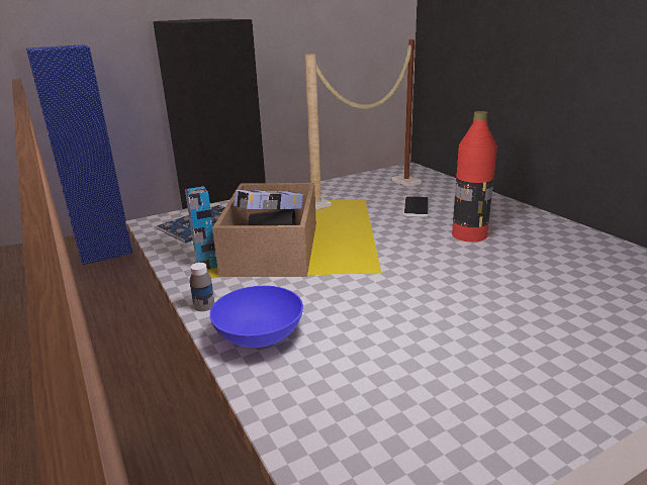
The z-distance from the camera to the phone at [416, 206] is 1.50 m.
Out of the surface at [464, 235] and the bowl at [257, 315], the one further from the camera is the surface at [464, 235].
Comparing the surface at [195, 121] and the bottle at [474, 182], the more distant object is the surface at [195, 121].
The box at [268, 199] has a depth from the camera of 1.21 m.
